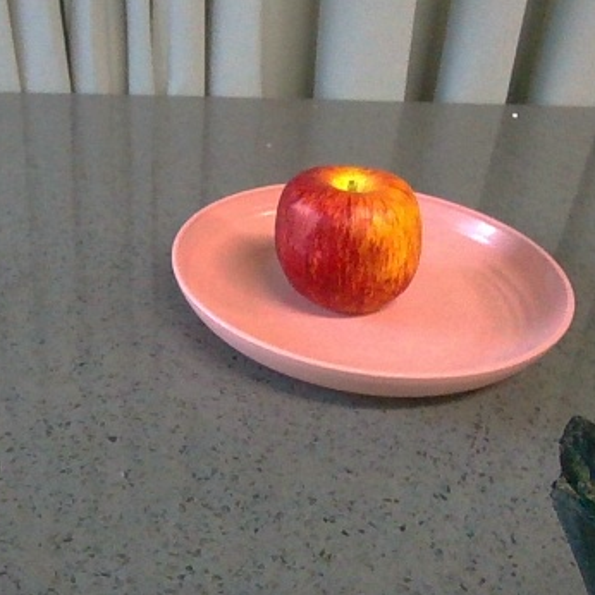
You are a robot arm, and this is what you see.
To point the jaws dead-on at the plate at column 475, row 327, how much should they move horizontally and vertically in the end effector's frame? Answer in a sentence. Move 4.9 inches right and 4.5 inches down.
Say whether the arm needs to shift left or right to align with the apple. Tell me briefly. Right, judging by the image.
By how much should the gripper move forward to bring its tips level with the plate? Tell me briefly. The plate: 7.8 inches.
